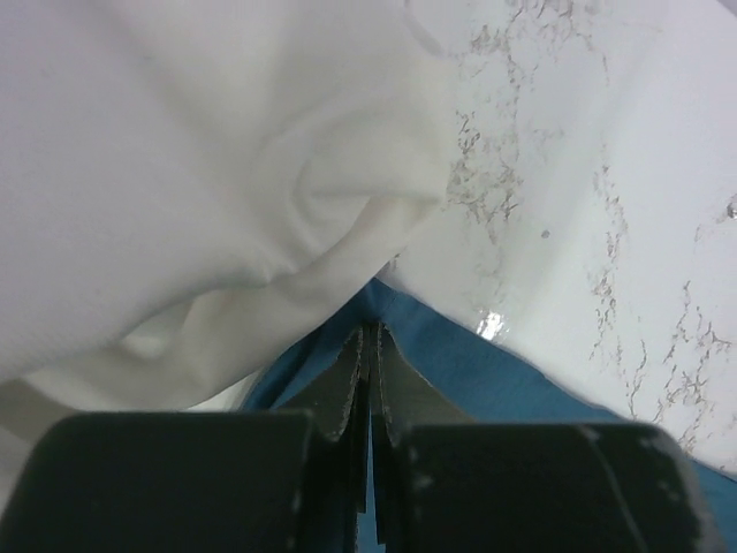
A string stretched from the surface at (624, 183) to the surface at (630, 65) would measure 4 cm.
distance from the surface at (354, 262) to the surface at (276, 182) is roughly 3 cm
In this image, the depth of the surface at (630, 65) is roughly 16 cm.
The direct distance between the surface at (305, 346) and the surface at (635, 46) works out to 16 cm.
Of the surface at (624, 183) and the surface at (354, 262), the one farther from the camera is the surface at (624, 183).
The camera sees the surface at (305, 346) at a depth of 15 cm.
